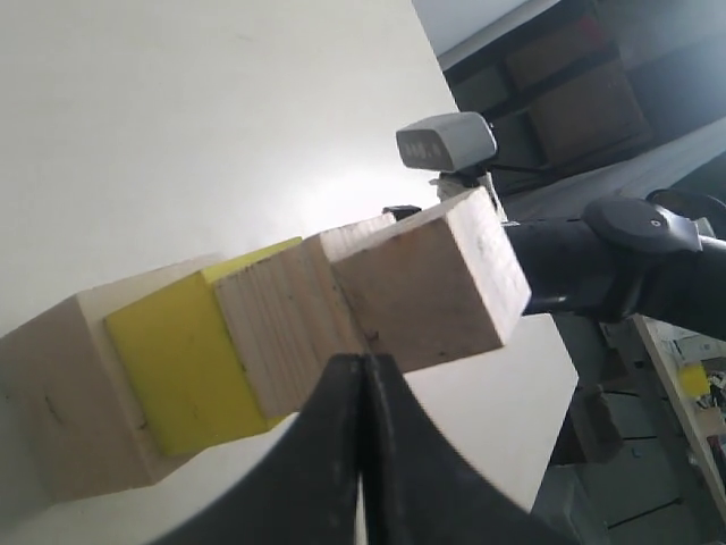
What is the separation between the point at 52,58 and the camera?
339 mm

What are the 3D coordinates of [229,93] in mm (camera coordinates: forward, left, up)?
(460, 107, 126)

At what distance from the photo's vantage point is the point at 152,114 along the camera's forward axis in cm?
38.7

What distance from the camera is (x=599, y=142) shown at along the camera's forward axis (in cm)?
347.1

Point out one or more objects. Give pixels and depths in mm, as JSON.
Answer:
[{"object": "grainy cube", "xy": [285, 330], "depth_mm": 190}]

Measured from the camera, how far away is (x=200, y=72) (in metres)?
0.440

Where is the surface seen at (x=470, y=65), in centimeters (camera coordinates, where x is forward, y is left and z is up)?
(190.0, -37.0, 61.5)

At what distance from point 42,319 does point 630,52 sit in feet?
12.242

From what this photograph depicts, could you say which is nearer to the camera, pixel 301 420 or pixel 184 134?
pixel 301 420

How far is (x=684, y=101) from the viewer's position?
3.249 m

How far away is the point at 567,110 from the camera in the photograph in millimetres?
3514

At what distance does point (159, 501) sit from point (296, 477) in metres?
0.269

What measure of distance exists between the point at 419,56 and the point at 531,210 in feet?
5.639

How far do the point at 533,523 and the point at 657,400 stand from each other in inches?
77.82

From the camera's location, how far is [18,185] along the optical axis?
0.975 ft

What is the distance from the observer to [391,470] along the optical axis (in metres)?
0.075

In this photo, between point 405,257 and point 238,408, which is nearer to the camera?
point 405,257
